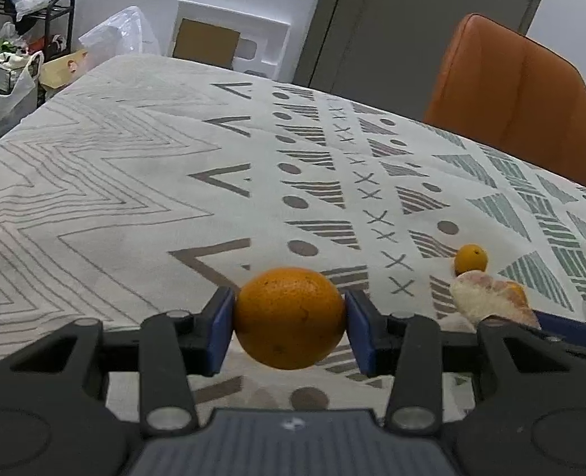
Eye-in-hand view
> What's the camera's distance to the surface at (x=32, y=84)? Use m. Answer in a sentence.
The camera sees the surface at (x=32, y=84) at a depth of 1.242 meters.
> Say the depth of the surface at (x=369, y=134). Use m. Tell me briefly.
The depth of the surface at (x=369, y=134) is 0.416 meters.
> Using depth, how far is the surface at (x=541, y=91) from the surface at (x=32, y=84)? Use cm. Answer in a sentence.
The segment joining the surface at (x=541, y=91) and the surface at (x=32, y=84) has a length of 159.1 centimeters.
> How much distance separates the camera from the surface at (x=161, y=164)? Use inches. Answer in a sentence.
The surface at (x=161, y=164) lies at roughly 11.0 inches from the camera.
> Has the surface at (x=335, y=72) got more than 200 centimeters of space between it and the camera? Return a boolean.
False
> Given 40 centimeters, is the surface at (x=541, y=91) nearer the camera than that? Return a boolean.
False
